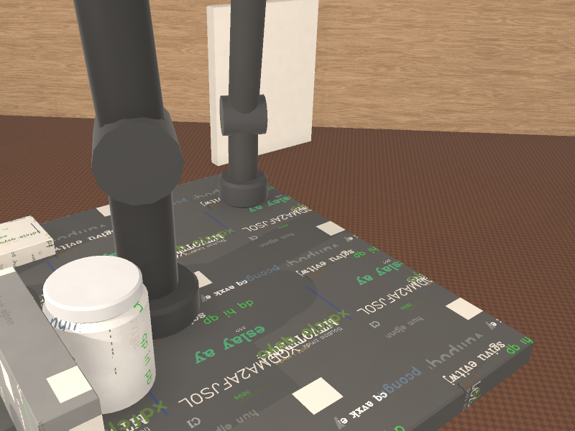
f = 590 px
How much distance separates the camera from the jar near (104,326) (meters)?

0.437

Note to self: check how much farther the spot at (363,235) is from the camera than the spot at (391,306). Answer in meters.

1.958

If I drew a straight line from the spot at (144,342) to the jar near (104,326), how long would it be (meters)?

0.046

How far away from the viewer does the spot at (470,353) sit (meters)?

0.560

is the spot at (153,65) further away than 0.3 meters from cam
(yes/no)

Yes.

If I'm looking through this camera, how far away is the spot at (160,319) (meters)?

0.548

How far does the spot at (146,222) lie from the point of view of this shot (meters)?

0.520

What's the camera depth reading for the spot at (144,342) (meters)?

0.473

